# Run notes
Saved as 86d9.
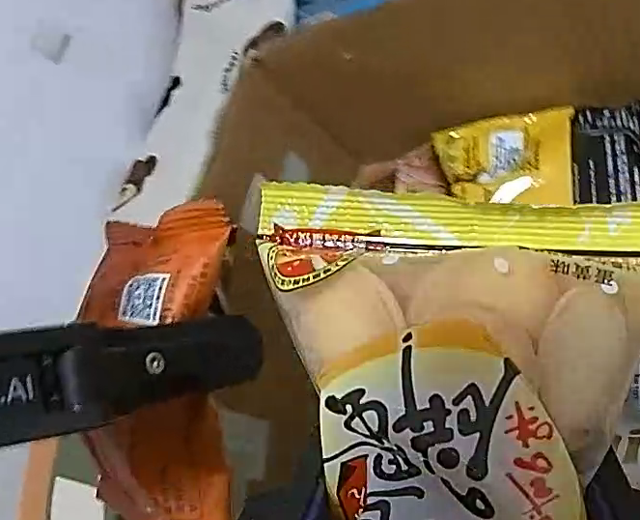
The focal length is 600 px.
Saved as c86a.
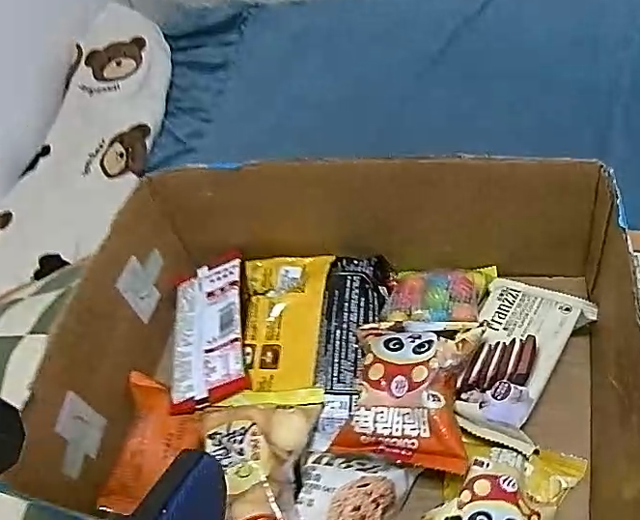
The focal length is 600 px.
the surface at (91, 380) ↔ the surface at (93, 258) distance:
3.2in
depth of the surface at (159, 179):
17.2in
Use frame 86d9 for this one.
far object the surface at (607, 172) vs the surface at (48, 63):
the surface at (48, 63)
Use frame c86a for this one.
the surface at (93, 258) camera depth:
15.5in
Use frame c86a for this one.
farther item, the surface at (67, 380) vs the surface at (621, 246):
the surface at (67, 380)
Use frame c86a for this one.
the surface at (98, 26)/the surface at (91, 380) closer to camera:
the surface at (91, 380)
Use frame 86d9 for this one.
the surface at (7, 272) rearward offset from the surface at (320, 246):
36.1in
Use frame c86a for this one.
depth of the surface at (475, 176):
14.3in
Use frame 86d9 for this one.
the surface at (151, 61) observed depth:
52.4in
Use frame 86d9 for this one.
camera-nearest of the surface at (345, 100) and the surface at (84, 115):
the surface at (345, 100)
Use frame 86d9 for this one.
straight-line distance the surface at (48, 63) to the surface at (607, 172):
48.0in
